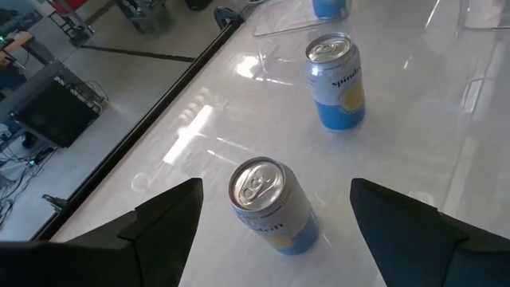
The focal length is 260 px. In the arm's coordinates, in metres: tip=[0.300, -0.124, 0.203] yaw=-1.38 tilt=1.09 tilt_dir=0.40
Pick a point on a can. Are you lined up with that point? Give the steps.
Can: at (272, 206)
Where the gripper would land, going straight down: below the picture
Offset right in the picture ≈ -0.035 m
Offset up in the picture ≈ 0.042 m
Picture right, in the arm's axes = (cos(yaw), sin(yaw)) = (cos(-1.38), sin(-1.38)) = (0.190, -0.982)
Picture up, in the arm's axes = (-sin(yaw), cos(yaw)) = (0.982, 0.190)
Move = offset right * picture right + offset up * picture up = -0.035 * (0.190, -0.982) + 0.042 * (0.982, 0.190) = (0.035, 0.042) m
New position = tip + move = (0.300, -0.124) + (0.035, 0.042) = (0.335, -0.082) m
Length of the move = sqrt(0.035^2 + 0.042^2) = 0.055 m
Lined up (within 0.02 m)? 0.055 >= 0.02, so no
